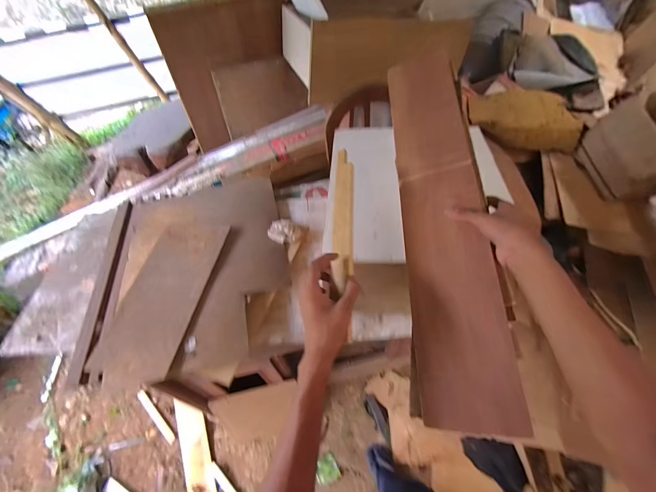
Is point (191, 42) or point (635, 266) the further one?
point (191, 42)

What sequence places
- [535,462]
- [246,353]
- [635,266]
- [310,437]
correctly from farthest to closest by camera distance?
1. [535,462]
2. [635,266]
3. [246,353]
4. [310,437]

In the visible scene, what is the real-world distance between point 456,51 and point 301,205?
0.835 metres

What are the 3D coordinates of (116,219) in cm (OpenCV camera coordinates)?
(-71.3, -9.0, 102.7)

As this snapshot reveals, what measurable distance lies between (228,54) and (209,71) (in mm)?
128

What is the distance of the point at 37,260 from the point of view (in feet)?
5.090

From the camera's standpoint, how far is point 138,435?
153.8cm

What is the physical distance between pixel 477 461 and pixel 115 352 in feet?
4.623

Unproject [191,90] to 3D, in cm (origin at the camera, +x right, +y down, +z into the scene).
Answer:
(-68.9, -78.4, 153.5)

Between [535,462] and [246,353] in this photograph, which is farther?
[535,462]

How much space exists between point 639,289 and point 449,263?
3.153 feet

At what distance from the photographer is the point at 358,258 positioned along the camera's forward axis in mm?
601

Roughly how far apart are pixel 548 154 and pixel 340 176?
99.5 cm

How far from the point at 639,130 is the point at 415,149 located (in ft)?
2.613

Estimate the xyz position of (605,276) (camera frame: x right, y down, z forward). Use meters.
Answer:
(1.043, 0.115, 1.196)

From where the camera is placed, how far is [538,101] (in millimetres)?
1142

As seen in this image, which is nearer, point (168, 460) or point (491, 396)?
point (491, 396)

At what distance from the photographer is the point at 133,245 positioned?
2.971 ft

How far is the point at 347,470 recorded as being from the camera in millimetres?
1327

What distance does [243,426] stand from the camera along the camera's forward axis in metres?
1.333

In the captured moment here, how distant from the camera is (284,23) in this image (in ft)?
4.716

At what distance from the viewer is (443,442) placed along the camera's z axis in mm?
1350

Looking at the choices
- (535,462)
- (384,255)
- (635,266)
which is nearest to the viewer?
(384,255)
